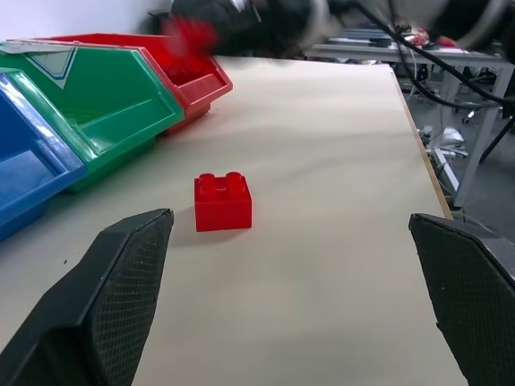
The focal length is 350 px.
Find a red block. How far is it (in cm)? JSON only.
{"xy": [222, 201], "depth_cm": 19.7}
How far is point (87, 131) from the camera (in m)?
0.217
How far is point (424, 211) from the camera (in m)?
0.229
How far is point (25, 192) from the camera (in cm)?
17.0
